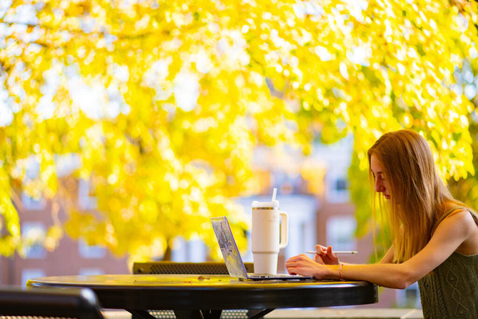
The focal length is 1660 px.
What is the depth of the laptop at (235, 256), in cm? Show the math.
Opposite edges: (210, 218), (299, 279)
Actual size ≈ 37.6 cm
Size in pixels = √((299 - 210)² + (279 - 218)²) = 108 px
Depth = focal length × actual size / size in pixels = 1660 × 37.6 / 108 = 577.9 cm
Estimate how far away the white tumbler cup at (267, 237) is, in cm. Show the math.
Opposite edges: (271, 201), (270, 274)
Actual size ≈ 26.1 cm
Size in pixels = √((271 - 270)² + (274 - 201)²) = 73 px
Depth = focal length × actual size / size in pixels = 1660 × 26.1 / 73 = 593.5 cm
